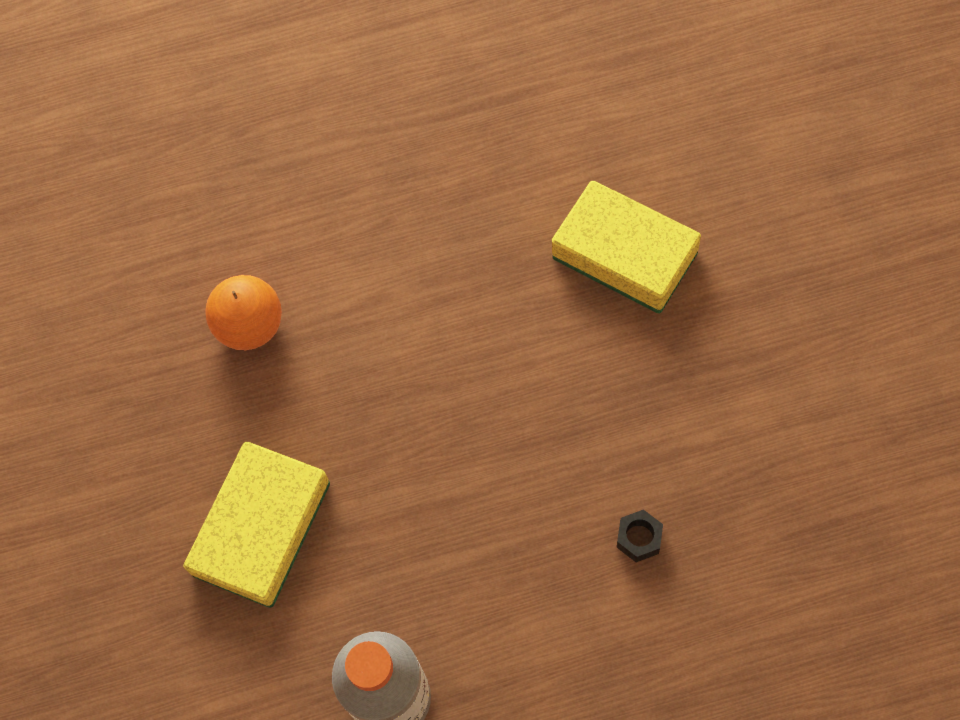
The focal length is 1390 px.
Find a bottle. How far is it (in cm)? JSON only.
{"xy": [380, 679], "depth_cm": 89.8}
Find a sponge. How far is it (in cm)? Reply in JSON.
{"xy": [257, 524], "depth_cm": 104.7}
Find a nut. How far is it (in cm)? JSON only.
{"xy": [639, 521], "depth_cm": 104.8}
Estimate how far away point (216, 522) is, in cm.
105.0
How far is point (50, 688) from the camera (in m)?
1.035
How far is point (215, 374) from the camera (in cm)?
112.8
